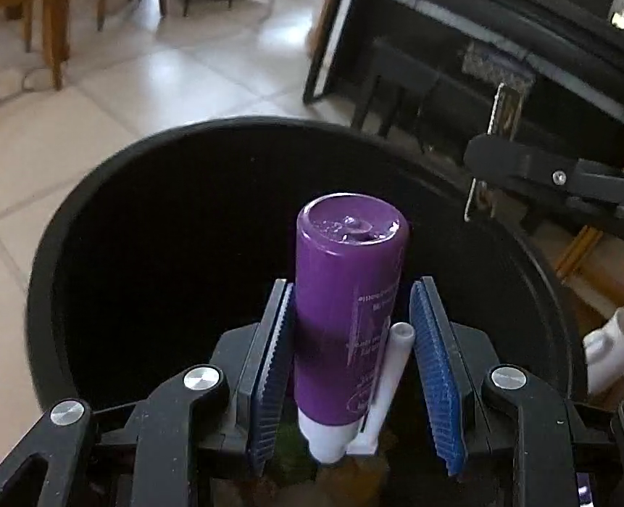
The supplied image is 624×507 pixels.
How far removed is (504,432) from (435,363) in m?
0.027

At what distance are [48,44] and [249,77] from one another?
3.301 feet

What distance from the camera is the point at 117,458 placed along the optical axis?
0.237 ft

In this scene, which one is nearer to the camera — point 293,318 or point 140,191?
point 293,318

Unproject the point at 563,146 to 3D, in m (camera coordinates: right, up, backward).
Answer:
(0.856, 0.345, -1.318)

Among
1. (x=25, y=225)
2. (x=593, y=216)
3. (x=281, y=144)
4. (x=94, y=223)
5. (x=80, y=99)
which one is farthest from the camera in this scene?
(x=80, y=99)

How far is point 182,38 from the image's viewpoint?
2.253 meters

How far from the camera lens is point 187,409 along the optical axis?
3.01 inches

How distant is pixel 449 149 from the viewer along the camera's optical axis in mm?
1811

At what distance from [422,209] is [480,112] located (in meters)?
1.207

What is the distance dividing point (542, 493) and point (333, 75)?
7.103 ft

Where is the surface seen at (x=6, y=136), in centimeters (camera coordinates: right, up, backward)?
(-114.9, 38.1, -133.8)

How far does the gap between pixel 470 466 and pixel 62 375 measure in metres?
0.149

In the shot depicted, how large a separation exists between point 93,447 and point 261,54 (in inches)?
99.74

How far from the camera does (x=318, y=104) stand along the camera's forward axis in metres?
2.030

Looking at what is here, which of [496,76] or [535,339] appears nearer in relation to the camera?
[535,339]

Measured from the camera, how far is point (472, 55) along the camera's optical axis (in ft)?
4.419

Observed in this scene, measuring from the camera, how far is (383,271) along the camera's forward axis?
10.3 cm

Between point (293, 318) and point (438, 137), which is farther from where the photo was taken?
point (438, 137)

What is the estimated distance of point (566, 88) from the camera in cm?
137.5

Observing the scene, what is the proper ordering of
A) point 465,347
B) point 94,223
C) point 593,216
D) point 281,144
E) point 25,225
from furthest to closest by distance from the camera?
point 25,225, point 281,144, point 94,223, point 593,216, point 465,347

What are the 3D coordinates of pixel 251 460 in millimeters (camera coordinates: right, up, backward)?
(-11, -37, -74)

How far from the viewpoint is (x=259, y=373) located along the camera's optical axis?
9.0 cm
